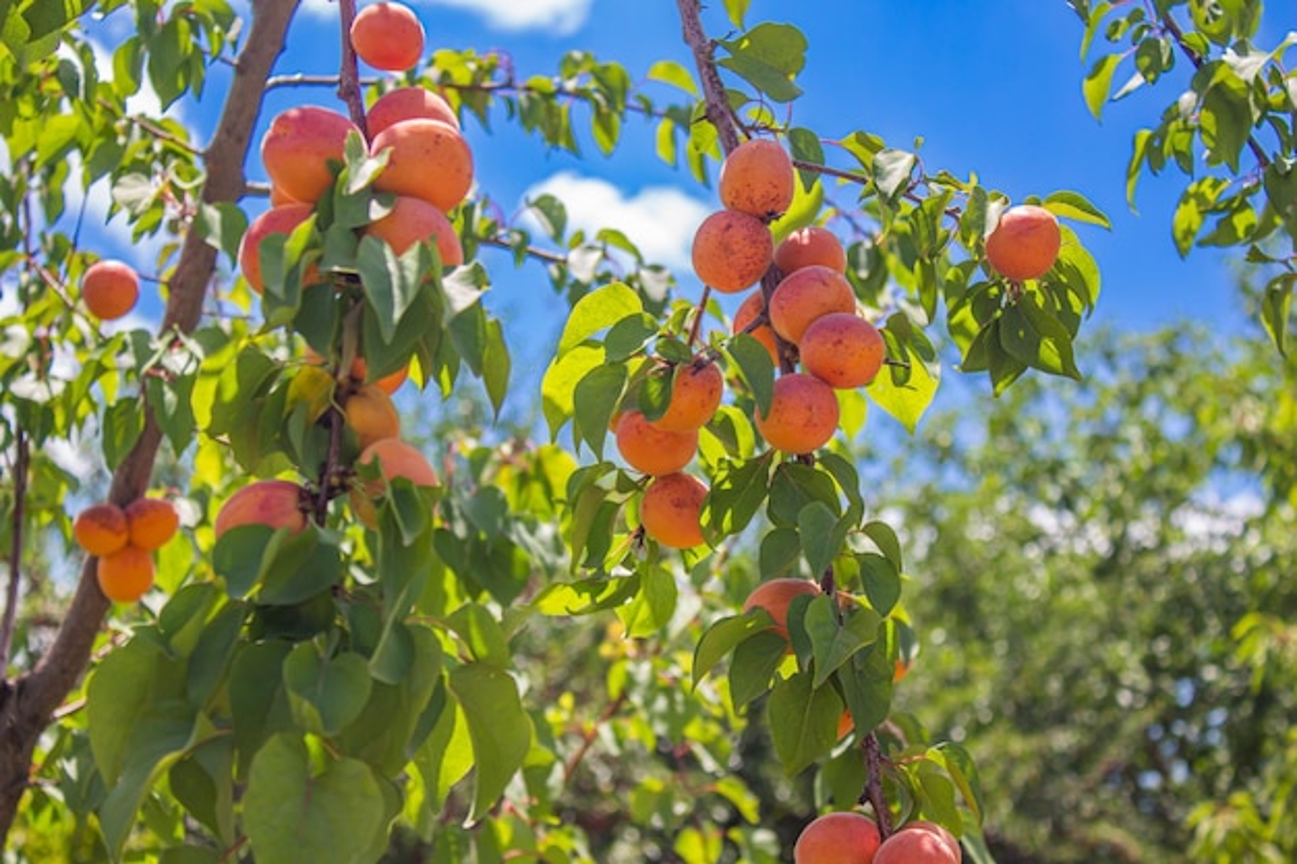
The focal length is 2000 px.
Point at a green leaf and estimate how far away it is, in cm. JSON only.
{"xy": [492, 730], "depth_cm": 92.2}
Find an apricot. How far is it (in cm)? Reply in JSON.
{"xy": [425, 162], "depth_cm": 92.8}
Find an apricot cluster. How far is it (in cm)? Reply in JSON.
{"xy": [125, 543], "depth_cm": 160.1}
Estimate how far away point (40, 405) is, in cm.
155.3
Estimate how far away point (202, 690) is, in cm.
85.9
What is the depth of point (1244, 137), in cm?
130.5
